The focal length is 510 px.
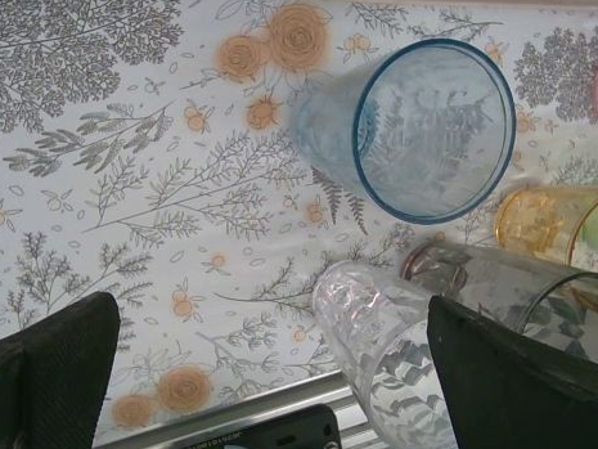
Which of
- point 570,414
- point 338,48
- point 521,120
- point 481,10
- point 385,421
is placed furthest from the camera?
point 521,120

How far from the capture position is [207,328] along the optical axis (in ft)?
1.207

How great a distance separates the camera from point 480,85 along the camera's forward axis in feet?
0.813

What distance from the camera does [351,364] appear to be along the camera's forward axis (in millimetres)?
284

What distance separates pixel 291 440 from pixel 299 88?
0.271 meters

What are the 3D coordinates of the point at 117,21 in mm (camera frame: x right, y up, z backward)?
(-113, 127, -310)

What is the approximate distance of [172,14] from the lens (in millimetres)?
319

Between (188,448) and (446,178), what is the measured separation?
27.8 cm

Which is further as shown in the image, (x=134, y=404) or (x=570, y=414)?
(x=134, y=404)

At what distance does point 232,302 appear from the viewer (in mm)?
369

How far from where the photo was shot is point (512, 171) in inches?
16.41

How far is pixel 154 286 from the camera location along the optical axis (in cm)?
35.0

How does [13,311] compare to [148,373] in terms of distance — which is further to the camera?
[148,373]

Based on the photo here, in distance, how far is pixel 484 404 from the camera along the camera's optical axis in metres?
0.109

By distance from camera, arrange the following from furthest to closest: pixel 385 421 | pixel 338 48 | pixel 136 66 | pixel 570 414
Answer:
pixel 338 48, pixel 136 66, pixel 385 421, pixel 570 414

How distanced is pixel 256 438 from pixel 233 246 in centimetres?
15.6

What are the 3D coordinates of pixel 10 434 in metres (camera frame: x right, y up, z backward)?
(-0.052, -0.038, -0.085)

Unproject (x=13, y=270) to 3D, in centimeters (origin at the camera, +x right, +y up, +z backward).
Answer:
(-18.9, -3.1, -32.0)

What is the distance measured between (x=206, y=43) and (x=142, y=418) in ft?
0.897

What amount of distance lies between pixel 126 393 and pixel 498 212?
32.3cm

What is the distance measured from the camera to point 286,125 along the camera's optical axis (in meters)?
0.355

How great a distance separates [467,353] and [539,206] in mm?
298

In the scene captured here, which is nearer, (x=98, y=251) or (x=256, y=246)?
(x=98, y=251)
